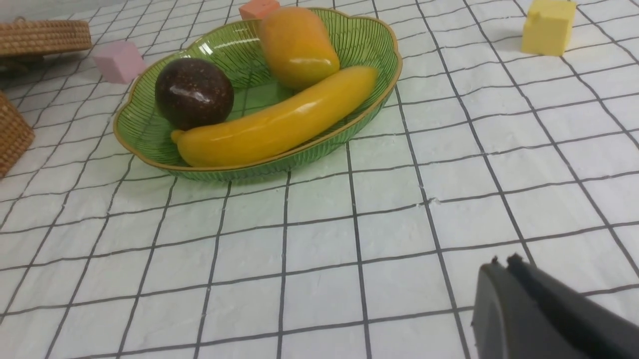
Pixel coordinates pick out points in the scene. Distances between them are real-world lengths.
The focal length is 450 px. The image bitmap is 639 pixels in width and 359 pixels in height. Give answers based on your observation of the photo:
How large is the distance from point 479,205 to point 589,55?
203mm

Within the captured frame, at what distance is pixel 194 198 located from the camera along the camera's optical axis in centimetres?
35.1

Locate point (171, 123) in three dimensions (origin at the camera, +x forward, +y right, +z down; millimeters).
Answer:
(383, -133, -54)

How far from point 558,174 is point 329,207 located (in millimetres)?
153

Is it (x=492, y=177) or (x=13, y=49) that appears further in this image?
(x=13, y=49)

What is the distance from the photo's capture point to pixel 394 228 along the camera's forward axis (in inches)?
11.47

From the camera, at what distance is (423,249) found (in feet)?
0.904

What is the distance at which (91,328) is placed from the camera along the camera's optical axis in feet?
0.919

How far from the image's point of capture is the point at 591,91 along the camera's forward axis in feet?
1.164

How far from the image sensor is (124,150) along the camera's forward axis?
421mm

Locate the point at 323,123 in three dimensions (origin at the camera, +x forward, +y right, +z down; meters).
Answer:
(0.355, -0.004, -0.051)

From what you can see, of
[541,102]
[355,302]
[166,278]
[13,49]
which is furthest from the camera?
[13,49]

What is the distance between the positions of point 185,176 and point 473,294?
0.713ft

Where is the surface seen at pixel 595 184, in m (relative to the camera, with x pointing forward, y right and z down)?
(0.287, 0.168, -0.002)

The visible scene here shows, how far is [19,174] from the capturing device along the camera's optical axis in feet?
1.397

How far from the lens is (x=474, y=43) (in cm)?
44.1

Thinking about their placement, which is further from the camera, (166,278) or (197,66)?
(197,66)

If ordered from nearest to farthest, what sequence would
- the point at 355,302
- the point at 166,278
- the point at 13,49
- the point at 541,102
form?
the point at 355,302 → the point at 166,278 → the point at 541,102 → the point at 13,49

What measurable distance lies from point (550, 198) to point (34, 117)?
0.525 meters

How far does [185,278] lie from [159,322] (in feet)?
0.104

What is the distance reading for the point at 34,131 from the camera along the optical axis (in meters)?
0.483

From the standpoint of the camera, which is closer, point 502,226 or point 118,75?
point 502,226

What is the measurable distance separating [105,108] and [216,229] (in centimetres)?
26.0
